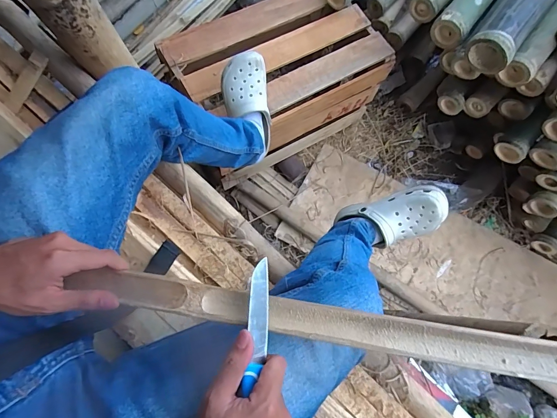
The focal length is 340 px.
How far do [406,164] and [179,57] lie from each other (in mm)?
893

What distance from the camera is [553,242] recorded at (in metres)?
1.143

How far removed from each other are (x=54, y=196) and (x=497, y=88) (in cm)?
109.9

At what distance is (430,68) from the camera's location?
131.0 cm

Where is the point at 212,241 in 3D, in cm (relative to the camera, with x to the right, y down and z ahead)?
(-10.2, 5.0, 53.4)

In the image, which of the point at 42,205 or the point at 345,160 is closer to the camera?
the point at 42,205

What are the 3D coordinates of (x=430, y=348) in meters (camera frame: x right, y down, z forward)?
(0.129, 0.118, 0.297)

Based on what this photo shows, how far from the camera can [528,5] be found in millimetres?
708

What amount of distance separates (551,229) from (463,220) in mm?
256

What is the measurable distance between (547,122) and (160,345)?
3.087 ft

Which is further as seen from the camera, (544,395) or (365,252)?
(544,395)

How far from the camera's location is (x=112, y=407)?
319 millimetres

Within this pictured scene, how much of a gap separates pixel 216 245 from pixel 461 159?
1159 mm

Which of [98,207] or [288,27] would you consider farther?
[288,27]

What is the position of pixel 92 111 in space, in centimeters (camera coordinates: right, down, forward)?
(-21.3, -11.3, 39.0)

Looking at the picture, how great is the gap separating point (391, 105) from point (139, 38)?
99.7 cm

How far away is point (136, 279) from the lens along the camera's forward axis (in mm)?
335

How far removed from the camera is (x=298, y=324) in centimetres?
31.2

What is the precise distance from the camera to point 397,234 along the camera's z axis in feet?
2.415

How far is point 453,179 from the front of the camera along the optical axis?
4.336 feet

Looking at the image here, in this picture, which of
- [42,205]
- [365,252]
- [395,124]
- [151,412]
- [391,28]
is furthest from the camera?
[395,124]

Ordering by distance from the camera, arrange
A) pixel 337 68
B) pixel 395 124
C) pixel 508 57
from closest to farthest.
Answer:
pixel 508 57 → pixel 337 68 → pixel 395 124

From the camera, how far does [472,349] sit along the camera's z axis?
0.295m
